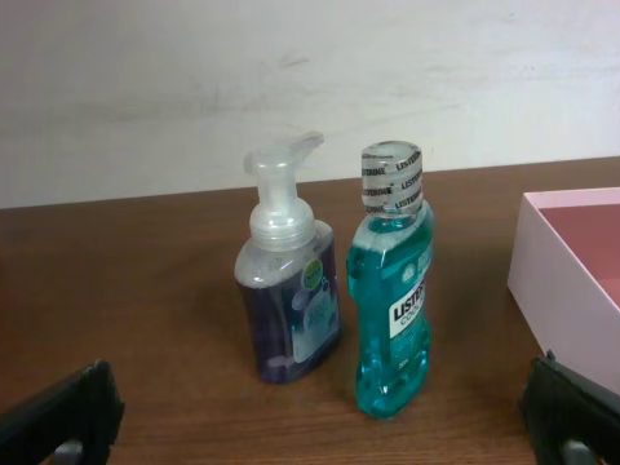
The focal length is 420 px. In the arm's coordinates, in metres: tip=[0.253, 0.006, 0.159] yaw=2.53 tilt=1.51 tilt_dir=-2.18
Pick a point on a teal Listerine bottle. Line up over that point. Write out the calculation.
Teal Listerine bottle: at (390, 253)
Where the gripper would land: below the picture
Gap right in the picture ≈ 0.031 m
Gap up in the picture ≈ 0.112 m
Picture right, in the arm's axes = (cos(yaw), sin(yaw)) = (cos(2.53), sin(2.53)) = (-0.819, 0.574)
Picture up, in the arm's axes = (-sin(yaw), cos(yaw)) = (-0.574, -0.819)
Move = gap right × picture right + gap up × picture up = 0.031 × (-0.819, 0.574) + 0.112 × (-0.574, -0.819) = (-0.090, -0.074) m
Target = tip + move = (0.253, 0.006) + (-0.090, -0.074) = (0.163, -0.068) m
Length of the move = √((-0.090)² + (-0.074)²) = 0.117 m
Lined up to begin with (within 0.02 m)? 0.117 ≥ 0.02, so no
